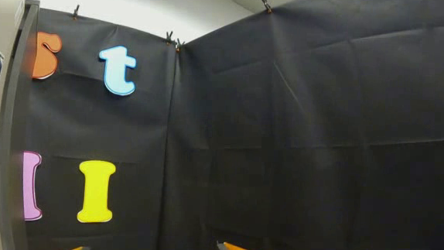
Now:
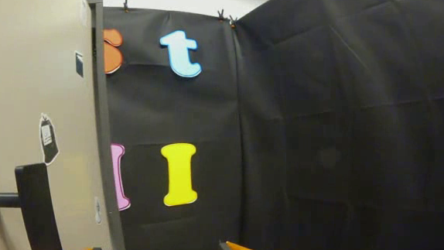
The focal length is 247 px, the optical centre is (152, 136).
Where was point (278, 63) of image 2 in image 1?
[213, 92]
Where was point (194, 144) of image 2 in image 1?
[115, 163]
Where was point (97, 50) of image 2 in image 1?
[17, 54]
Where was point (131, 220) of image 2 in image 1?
[39, 232]
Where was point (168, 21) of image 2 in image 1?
[113, 35]
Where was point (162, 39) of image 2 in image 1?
[102, 53]
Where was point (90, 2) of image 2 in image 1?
[26, 3]
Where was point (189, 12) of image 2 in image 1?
[137, 29]
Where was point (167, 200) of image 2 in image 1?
[80, 216]
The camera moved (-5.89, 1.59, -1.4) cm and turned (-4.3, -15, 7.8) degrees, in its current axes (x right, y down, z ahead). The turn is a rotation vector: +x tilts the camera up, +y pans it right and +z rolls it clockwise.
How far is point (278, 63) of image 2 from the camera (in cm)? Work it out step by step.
In image 1: (213, 92)
Lens distortion: too large to triangulate
Estimated depth: about 87.7 cm
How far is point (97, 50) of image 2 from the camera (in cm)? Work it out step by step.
In image 1: (17, 54)
Lens distortion: too large to triangulate
Estimated depth: about 43.0 cm
